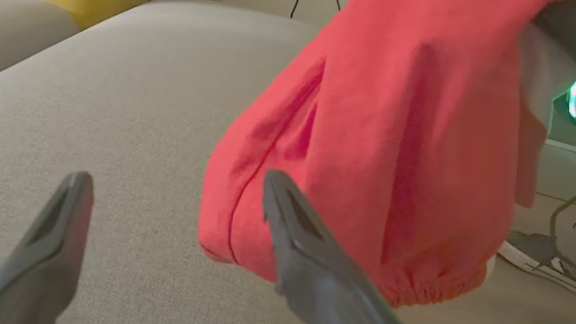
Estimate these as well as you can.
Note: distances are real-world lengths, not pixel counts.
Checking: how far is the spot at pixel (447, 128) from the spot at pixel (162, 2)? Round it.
108cm
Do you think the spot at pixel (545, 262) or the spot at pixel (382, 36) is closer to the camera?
the spot at pixel (382, 36)
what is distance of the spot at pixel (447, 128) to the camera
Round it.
14cm
